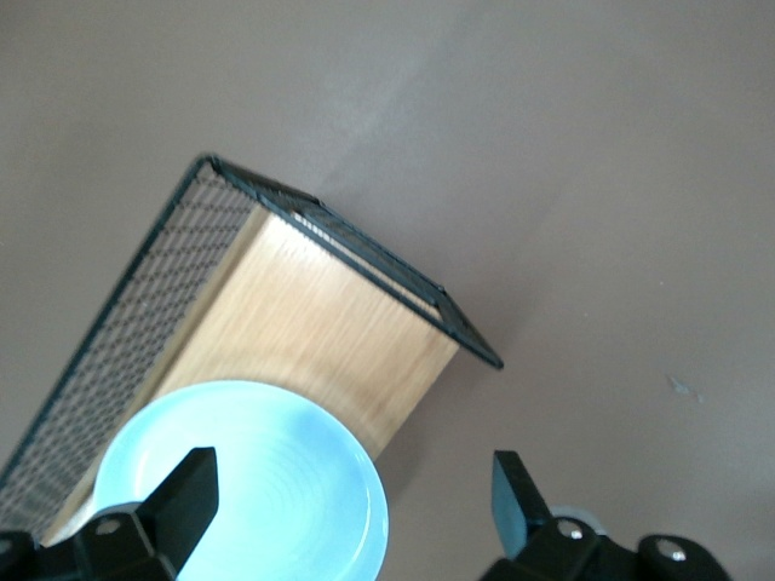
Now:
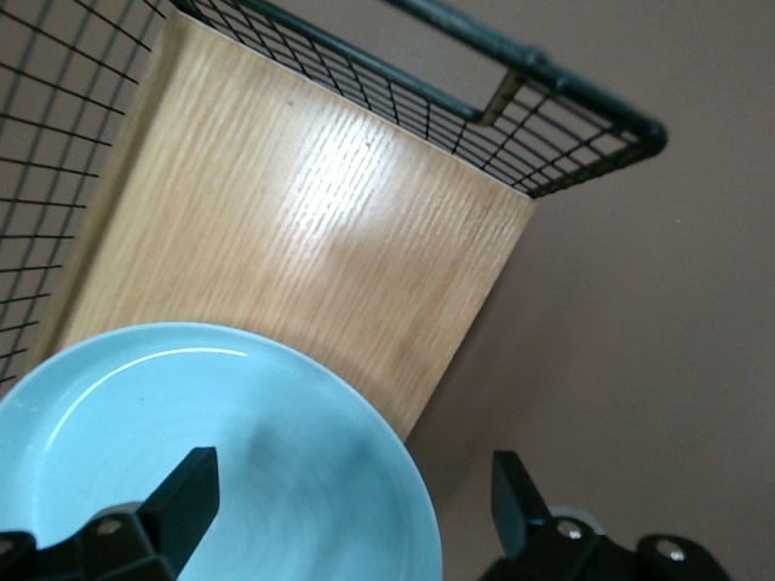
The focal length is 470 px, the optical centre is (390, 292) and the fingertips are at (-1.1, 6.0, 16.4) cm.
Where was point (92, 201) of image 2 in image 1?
[200, 296]
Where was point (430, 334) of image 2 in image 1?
[398, 399]
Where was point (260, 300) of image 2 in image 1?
[297, 367]
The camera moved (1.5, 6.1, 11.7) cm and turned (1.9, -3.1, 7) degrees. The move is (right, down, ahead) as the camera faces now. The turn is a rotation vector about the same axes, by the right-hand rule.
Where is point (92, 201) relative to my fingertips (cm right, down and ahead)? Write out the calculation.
In image 1: (200, 296)
Lens distortion: small
Corrected for the turn = (200, 296) rotated by (-1.9, 3.1, -7) degrees = (231, 333)
Shift in x = 231 − 92 = 139 px
Pixels from centre = 231 − 390 = -159 px
Depth = (focal length × move right − pixels from centre × move ahead) ÷ shift = (470 × 1.5 − (-159) × 11.7) ÷ 139 = (705 − (-1860.3)) ÷ 139 = 2565.3 ÷ 139 = 18.5 cm
Right of the camera = (x − centre x) × depth ÷ focal length = (92 − 390) × 18.5 ÷ 470 = -11.7 cm
Down from the camera = (y − centre y) × depth ÷ focal length = (201 − 292) × 18.5 ÷ 470 = -3.6 cm
From the fingertips = (right, down, depth) − fingertips = (-11.7, -3.6, 18.5) − (-1.1, 6.0, 16.4) = (-10.6, -9.6, 2.1) cm
Is that point where the fingertips would close? no
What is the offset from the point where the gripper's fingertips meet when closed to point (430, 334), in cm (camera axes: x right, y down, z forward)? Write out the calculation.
In image 1: (398, 399)
Lens distortion: small
Corrected for the turn = (398, 399) rotated by (-1.9, 3.1, -7) degrees = (438, 412)
Shift in y = 412 − 334 = 78 px
Pixels from centre = 412 − 292 = 120 px
Depth = (focal length × move down − pixels from centre × move ahead) ÷ shift = (470 × 6.1 − 120 × 11.7) ÷ 78 = (2867 − 1404) ÷ 78 = 1463 ÷ 78 = 18.8 cm
Right of the camera = (x − centre x) × depth ÷ focal length = (430 − 390) × 18.8 ÷ 470 = 1.6 cm
Down from the camera = (y − centre y) × depth ÷ focal length = (334 − 292) × 18.8 ÷ 470 = 1.7 cm
From the fingertips = (right, down, depth) − fingertips = (1.6, 1.7, 18.8) − (-1.1, 6.0, 16.4) = (2.7, -4.3, 2.4) cm
Is that point where the fingertips would close? no
